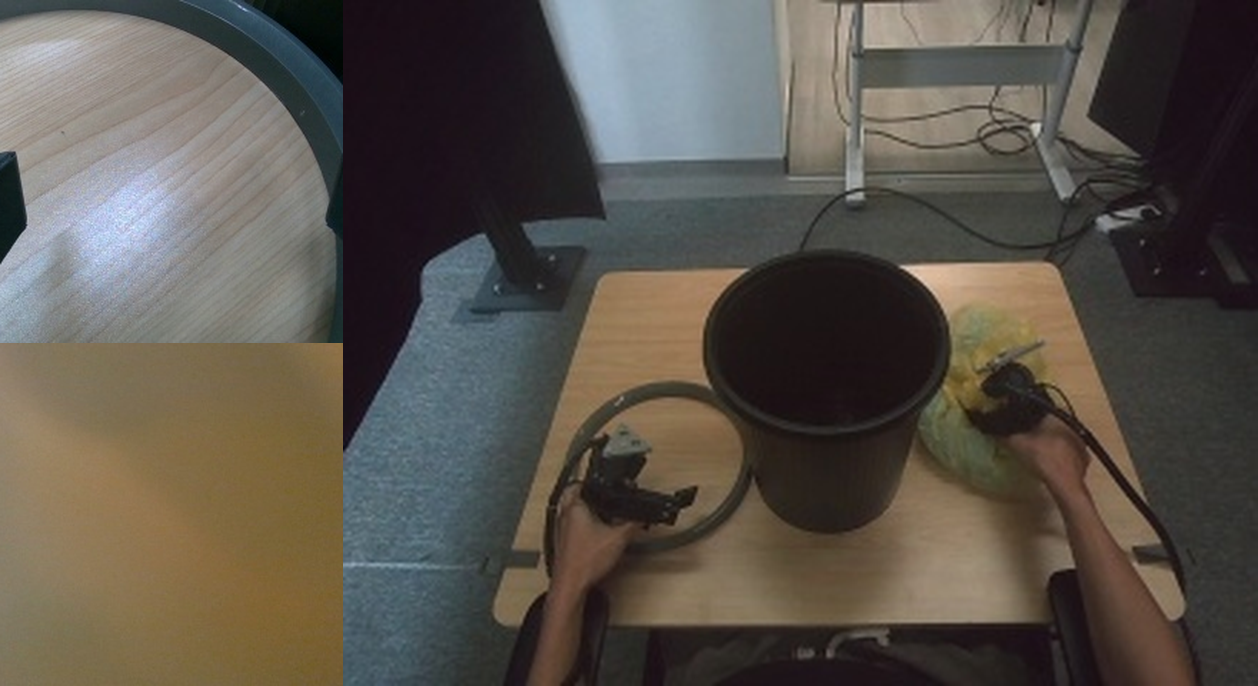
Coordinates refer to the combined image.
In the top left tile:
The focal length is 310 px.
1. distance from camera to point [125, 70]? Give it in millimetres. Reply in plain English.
I'd estimate 162 mm.
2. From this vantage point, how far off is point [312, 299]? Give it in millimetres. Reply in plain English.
It's 121 mm away.
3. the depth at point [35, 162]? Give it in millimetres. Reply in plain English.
Roughly 135 mm from the viewpoint.
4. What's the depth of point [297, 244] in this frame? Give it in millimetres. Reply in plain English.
Approximately 130 mm.
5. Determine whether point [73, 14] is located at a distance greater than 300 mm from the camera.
no
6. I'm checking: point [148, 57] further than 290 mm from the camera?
no
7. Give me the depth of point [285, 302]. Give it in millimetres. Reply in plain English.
It's roughly 120 mm from the lens.
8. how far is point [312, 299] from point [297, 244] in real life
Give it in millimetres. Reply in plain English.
The distance is about 21 mm.
